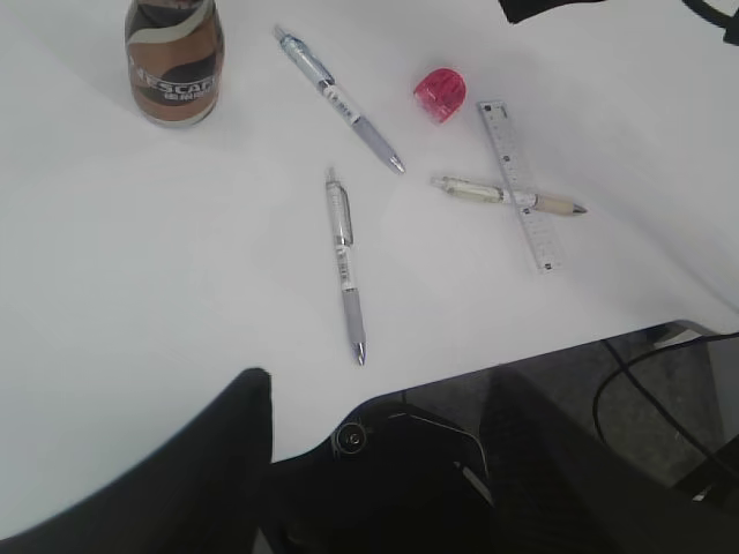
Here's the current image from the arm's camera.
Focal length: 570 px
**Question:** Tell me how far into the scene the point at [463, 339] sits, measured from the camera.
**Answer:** About 0.445 metres.

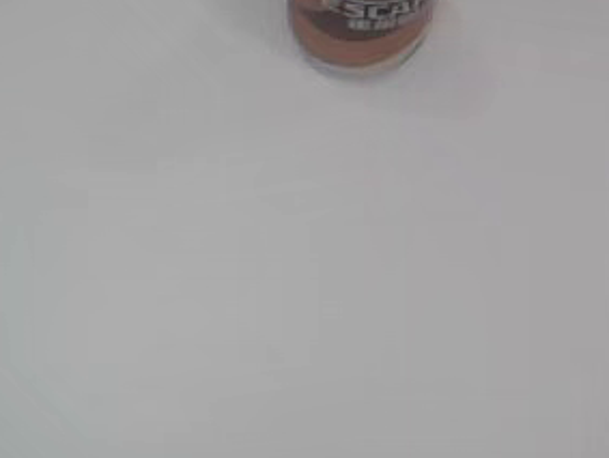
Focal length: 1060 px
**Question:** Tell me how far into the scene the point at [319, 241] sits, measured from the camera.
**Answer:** About 0.410 metres.

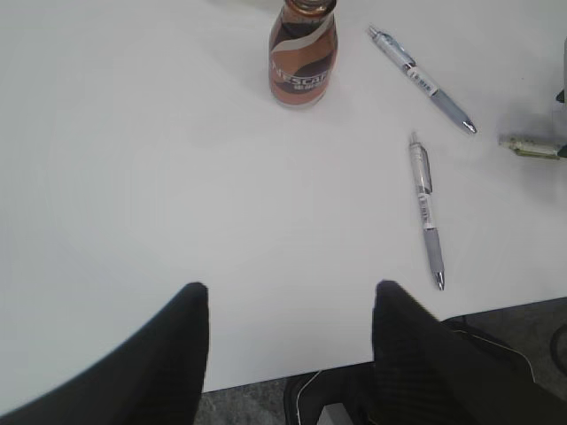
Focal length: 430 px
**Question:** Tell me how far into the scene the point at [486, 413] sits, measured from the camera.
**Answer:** About 0.063 metres.

